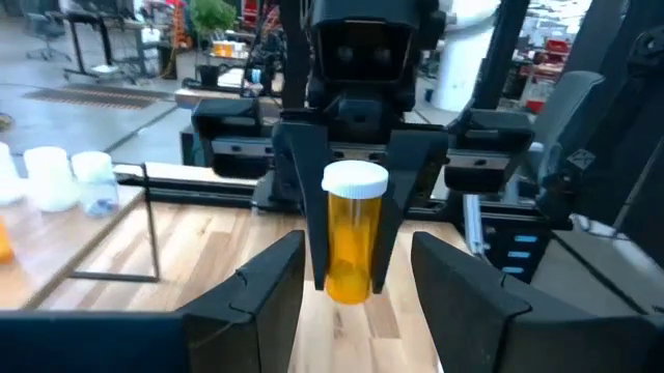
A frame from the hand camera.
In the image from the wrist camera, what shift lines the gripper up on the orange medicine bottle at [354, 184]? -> Left: 3 millimetres, up: 14 millimetres.
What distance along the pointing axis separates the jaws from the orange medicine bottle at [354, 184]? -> 22 millimetres.
